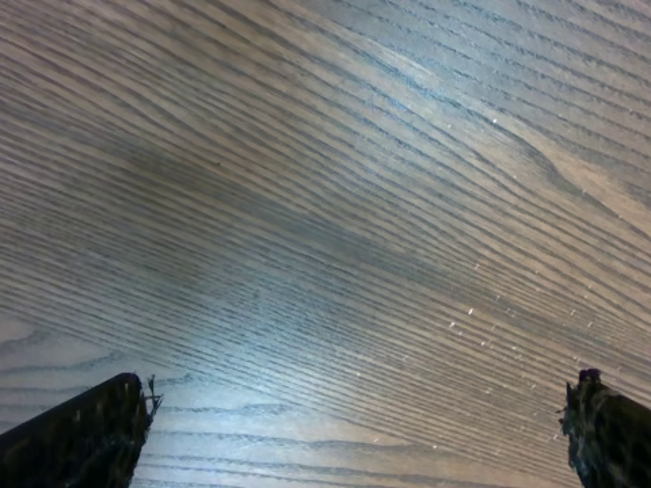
Depth-wise, which is further back, the surface at (303, 340) or the surface at (56, 30)?
Answer: the surface at (303, 340)
How far would I have to move to get from the surface at (644, 77) to the surface at (368, 83) in a straight line?
Answer: 11.9 centimetres
Estimate depth: the surface at (501, 408).
Answer: 22.4 centimetres
What's the camera depth reading for the surface at (644, 77)?
Answer: 17.5 centimetres
